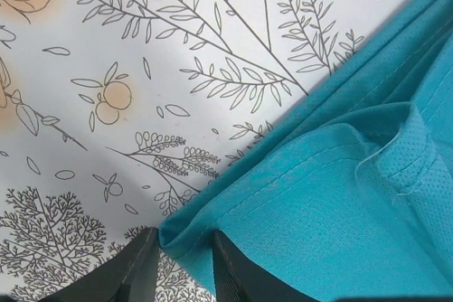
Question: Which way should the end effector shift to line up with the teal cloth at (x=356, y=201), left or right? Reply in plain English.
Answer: It's right for the teal cloth.

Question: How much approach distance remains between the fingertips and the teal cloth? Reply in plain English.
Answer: I'd say 0.7 centimetres.

